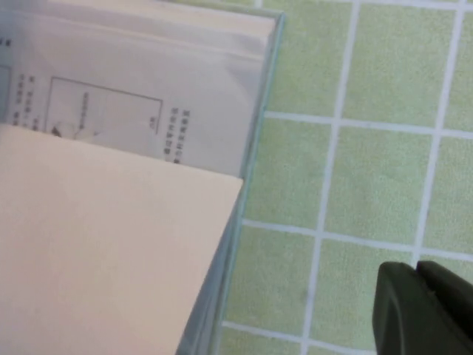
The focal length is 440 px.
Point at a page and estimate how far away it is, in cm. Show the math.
Position in the image: (173, 100)
Opposite edges: (110, 146), (137, 17)
Size in the image = sqrt((137 - 110)^2 + (146 - 17)^2) = 132 px
True size: about 6.0 cm
Distance = focal length * true size / size in the image = 440 * 6.0 / 132 = 20.0 cm
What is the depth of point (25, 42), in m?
0.212
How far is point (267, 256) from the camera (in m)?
0.210
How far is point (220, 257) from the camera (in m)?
0.215
